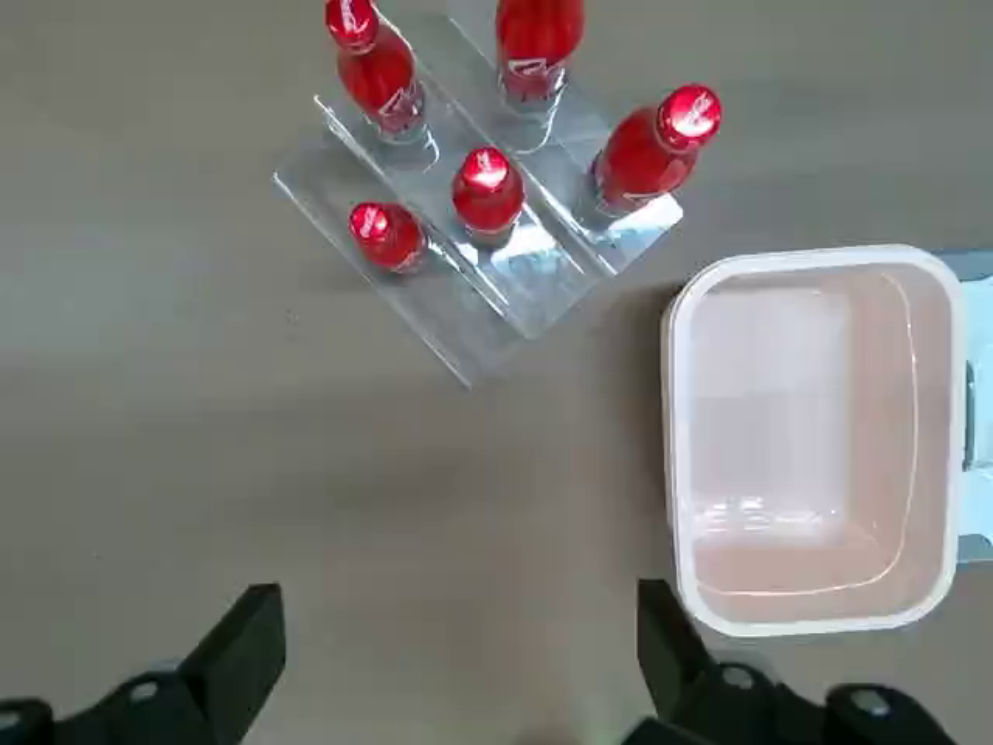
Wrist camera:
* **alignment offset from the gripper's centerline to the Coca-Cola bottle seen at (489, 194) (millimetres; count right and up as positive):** 2, 137
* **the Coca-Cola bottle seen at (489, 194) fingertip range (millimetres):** 258
